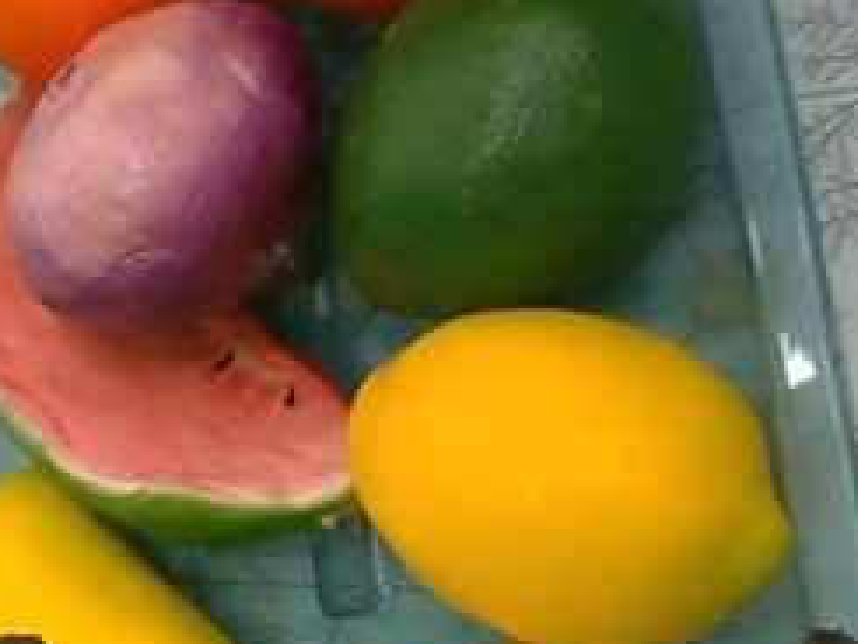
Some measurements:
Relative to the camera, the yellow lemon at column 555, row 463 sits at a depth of 9.7 in.
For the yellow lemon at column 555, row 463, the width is 2.7 in.
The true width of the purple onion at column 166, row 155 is 2.5 in.
